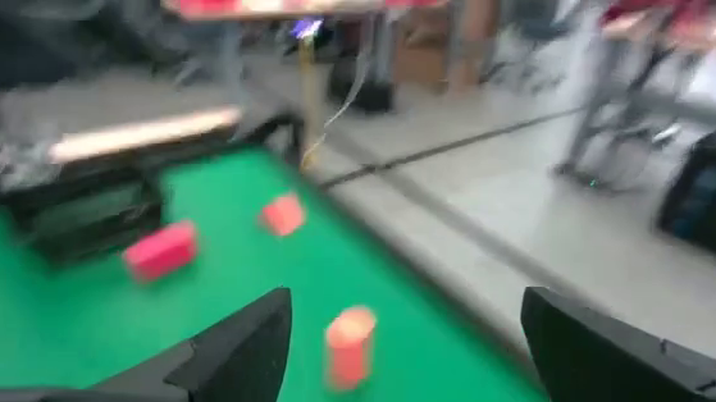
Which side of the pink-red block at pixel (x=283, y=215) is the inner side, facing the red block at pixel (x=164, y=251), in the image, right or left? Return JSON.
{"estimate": "left"}
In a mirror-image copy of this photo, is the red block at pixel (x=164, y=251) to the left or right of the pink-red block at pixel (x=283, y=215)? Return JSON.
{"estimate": "right"}
